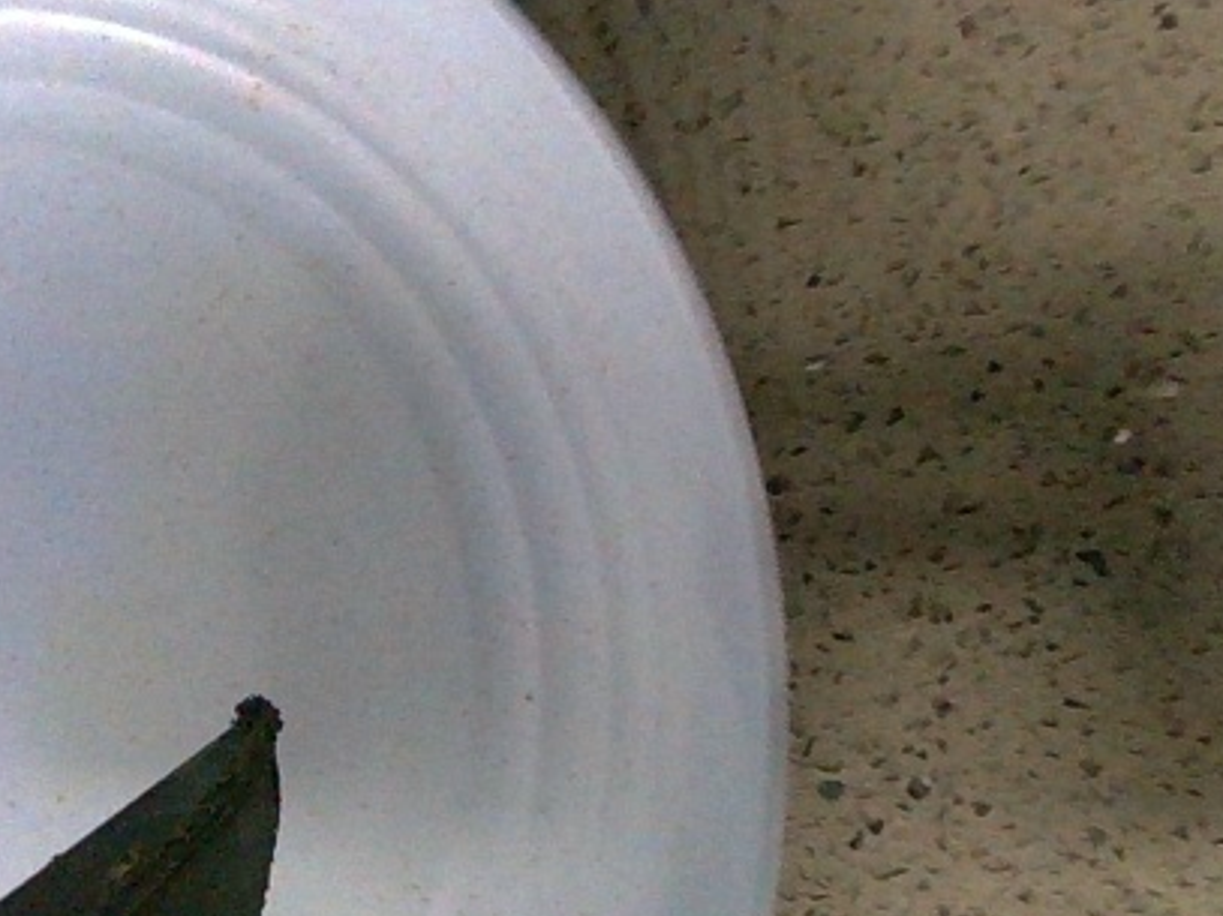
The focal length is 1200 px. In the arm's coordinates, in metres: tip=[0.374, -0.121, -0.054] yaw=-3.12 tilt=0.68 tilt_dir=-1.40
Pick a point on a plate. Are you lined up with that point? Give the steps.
Plate: pixel (202, 328)
Going straight down, the gripper lands at: (763, 745)
Error right in the image ≈ -0.068 m
Error up in the image ≈ 0.047 m
Image right, in the arm's axes = (cos(yaw), sin(yaw)) = (cos(-3.12), sin(-3.12)) = (-1.000, -0.022)
Image up, in the arm's axes = (-sin(yaw), cos(yaw)) = (0.022, -1.000)
Move = error right * image right + error up * image up = -0.068 * (-1.000, -0.022) + 0.047 * (0.022, -1.000) = (0.069, -0.046) m
Goal = tip + move = (0.374, -0.121) + (0.069, -0.046) = (0.443, -0.167) m
Distance to move = sqrt(0.069^2 + (-0.046)^2) = 0.083 m
Lined up (within 0.02 m)? 0.083 >= 0.02, so no
